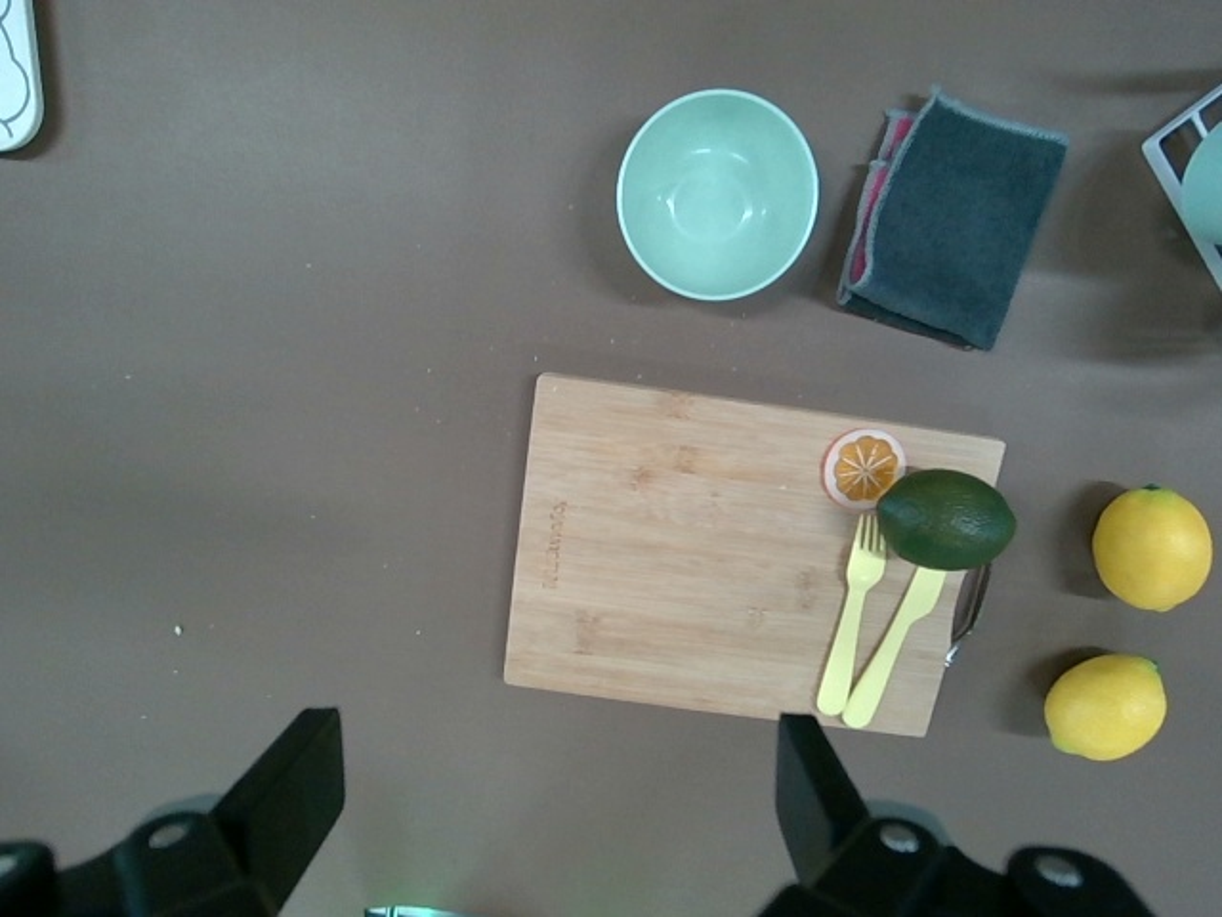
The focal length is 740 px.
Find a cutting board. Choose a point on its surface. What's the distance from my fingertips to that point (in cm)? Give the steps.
Where the fingertips would meet: at (567, 730), depth ≈ 16.4 cm
Cutting board: at (684, 535), depth ≈ 53.3 cm
Forward = object depth - fingertip depth = 53.3 - 16.4 = 36.9 cm
Right of the fingertips ≈ 6.0 cm
Down from the fingertips ≈ -0.6 cm
Distance = sqrt(forward^2 + right^2 + down^2) = sqrt(36.9^2 + 6.0^2 + (-0.6)^2) = 37.4 cm
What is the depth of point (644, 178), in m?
0.46
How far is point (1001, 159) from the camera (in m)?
0.46
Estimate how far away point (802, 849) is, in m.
0.13
